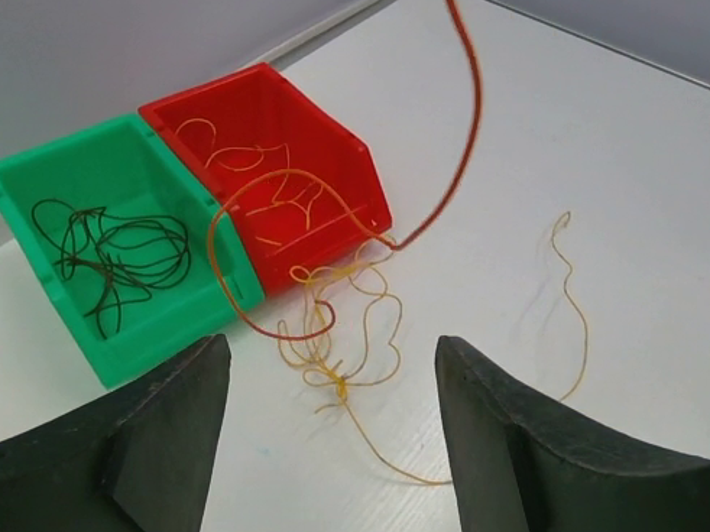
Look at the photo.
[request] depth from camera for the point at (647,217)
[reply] 50.9 cm
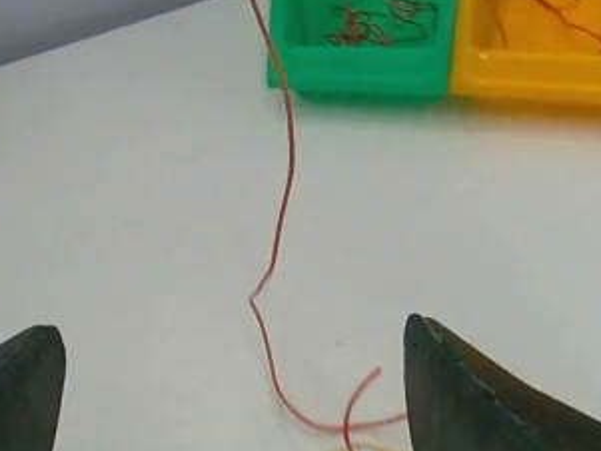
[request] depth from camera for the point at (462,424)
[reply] 11.0 cm
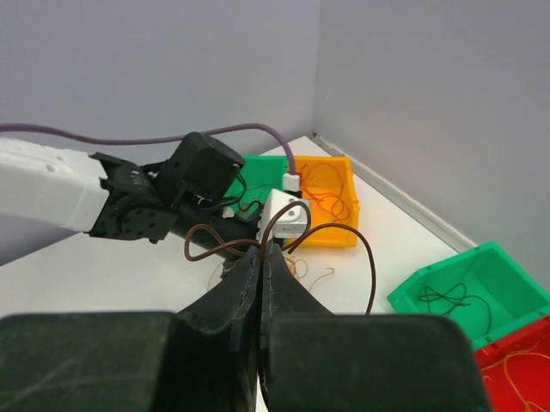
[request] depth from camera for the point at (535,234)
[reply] 51.7 cm
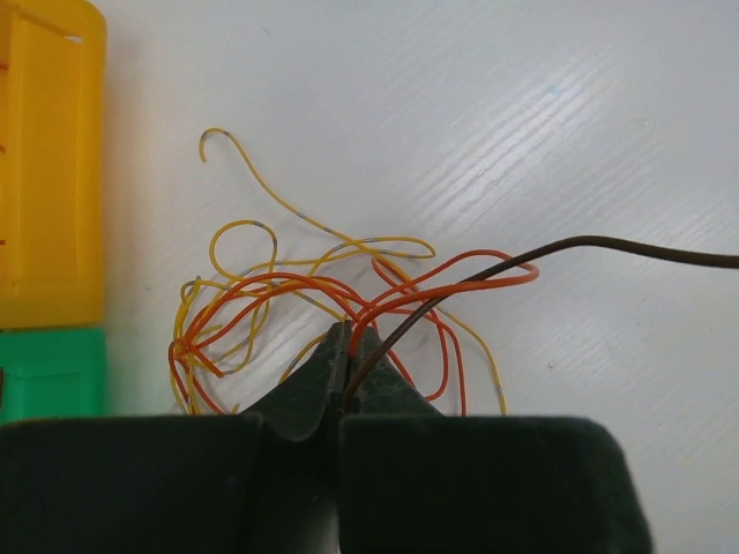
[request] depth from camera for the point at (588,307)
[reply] 20.2 cm
